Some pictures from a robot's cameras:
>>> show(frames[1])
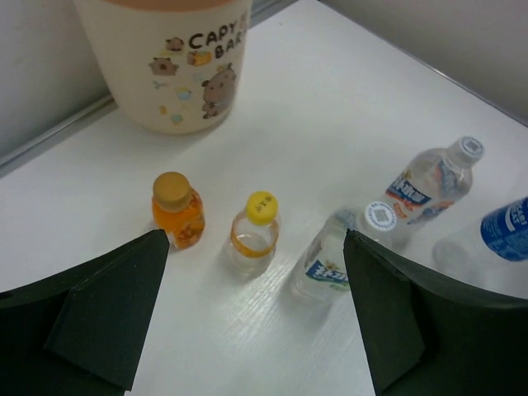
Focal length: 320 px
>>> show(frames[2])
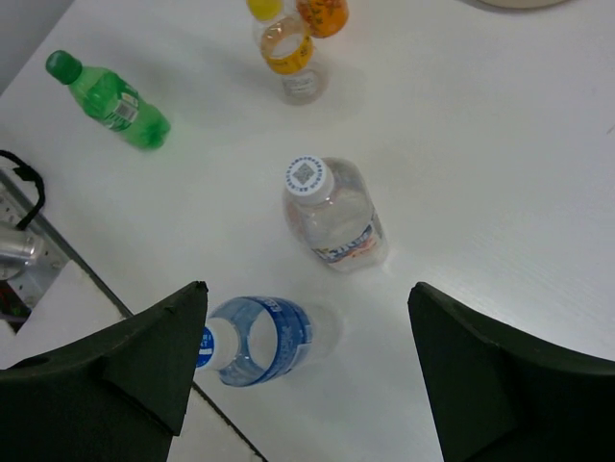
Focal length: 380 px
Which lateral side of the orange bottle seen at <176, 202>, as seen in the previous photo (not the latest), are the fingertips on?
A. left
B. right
B

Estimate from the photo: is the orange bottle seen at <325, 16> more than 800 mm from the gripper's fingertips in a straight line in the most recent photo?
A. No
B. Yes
A

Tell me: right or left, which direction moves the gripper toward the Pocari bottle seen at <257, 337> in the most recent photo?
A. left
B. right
A

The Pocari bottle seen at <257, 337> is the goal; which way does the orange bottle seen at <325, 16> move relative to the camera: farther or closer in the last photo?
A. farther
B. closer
B

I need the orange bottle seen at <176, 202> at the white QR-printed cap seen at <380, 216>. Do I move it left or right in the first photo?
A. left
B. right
B

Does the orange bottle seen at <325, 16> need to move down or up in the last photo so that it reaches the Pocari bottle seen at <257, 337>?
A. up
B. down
B

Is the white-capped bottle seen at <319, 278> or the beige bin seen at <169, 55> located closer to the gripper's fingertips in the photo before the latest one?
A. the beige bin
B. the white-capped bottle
B

